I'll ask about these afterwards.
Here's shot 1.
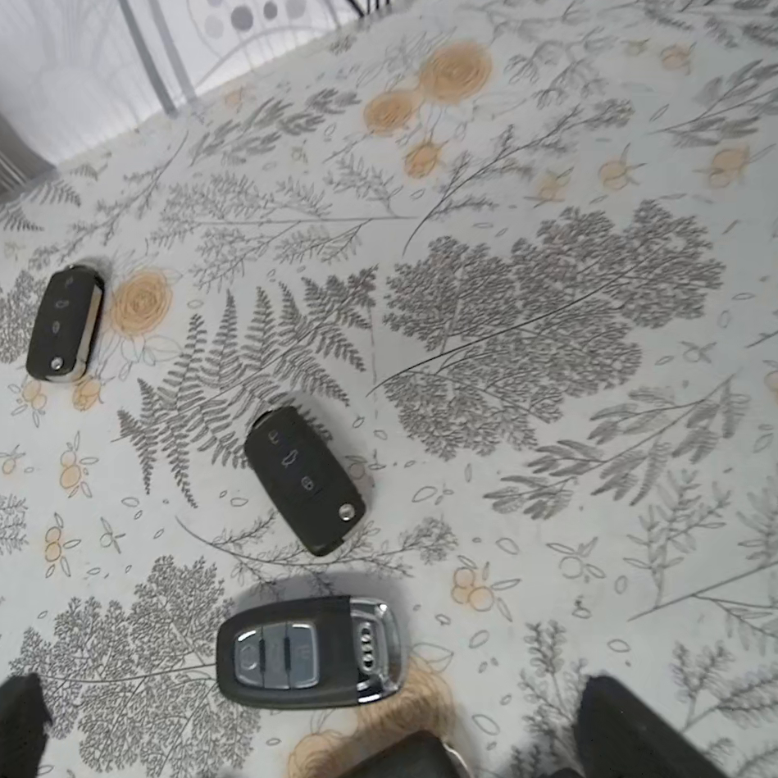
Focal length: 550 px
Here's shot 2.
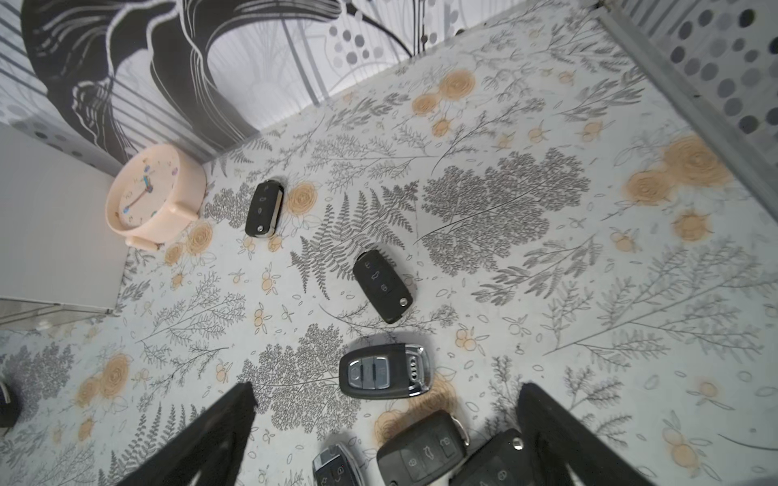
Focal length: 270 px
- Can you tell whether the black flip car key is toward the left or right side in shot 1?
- left
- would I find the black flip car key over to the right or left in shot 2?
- left
